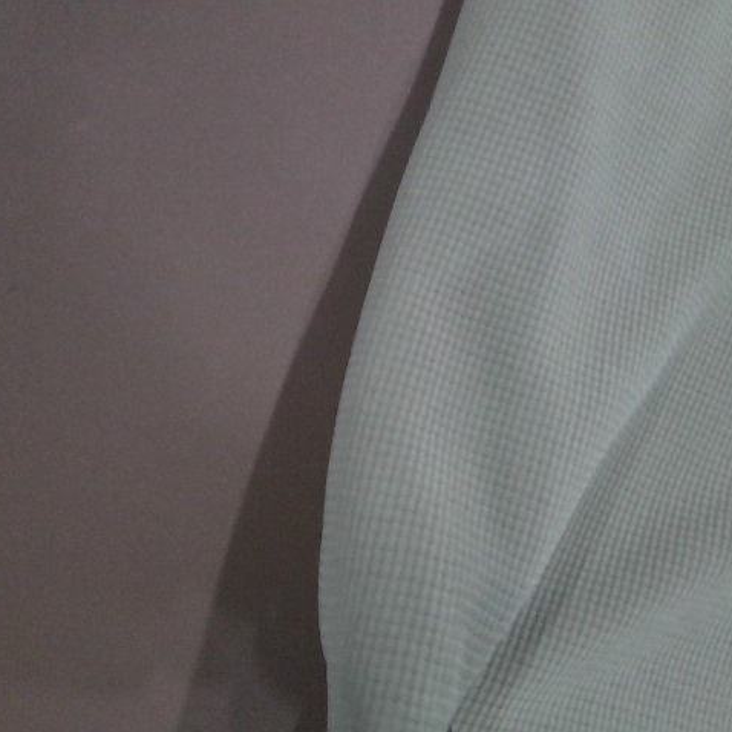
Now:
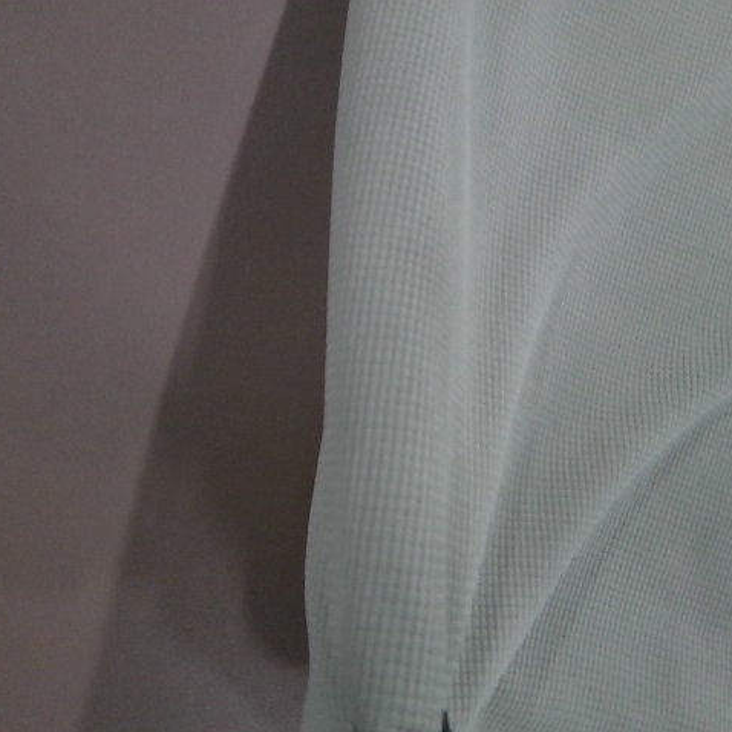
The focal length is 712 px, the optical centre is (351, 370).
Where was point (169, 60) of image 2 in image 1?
[298, 81]
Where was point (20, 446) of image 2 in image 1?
[127, 523]
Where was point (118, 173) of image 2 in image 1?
[241, 210]
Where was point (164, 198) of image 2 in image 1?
[291, 238]
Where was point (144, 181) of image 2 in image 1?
[269, 219]
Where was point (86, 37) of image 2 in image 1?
[207, 56]
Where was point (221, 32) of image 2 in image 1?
[356, 49]
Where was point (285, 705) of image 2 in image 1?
out of view
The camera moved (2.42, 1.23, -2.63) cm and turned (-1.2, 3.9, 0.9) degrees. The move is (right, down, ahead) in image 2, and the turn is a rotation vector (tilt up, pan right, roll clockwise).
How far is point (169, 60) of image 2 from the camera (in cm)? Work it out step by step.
Match in image 1: (298, 81)
Lens distortion: small
Without the rotation = (298, 81) rotated by (1.2, -3.9, -0.9) degrees = (244, 62)
Disparity in x = 244 - 169 = 75 px
Pixels from centre = 244 - 351 = -107 px
Depth = (focal length * move right - pixels from centre * move ahead) / disparity = (712 * 2.42 - (-107) * (-2.63)) / 75 = (1723.04 - 281.41) / 75 = 1441.63 / 75 = 19.2 cm
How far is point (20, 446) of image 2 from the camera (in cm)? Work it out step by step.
Match in image 1: (127, 523)
Lens distortion: small
Without the rotation = (127, 523) rotated by (1.2, -3.9, -0.9) degrees = (76, 515)
Disparity in y = 515 - 446 = 69 px
Pixels from centre = 515 - 370 = 145 px
Depth = (focal length * move down - pixels from centre * move ahead) / disparity = (712 * 1.23 - 145 * (-2.63)) / 69 = (875.76 - (-381.35)) / 69 = 1257.11 / 69 = 18.2 cm
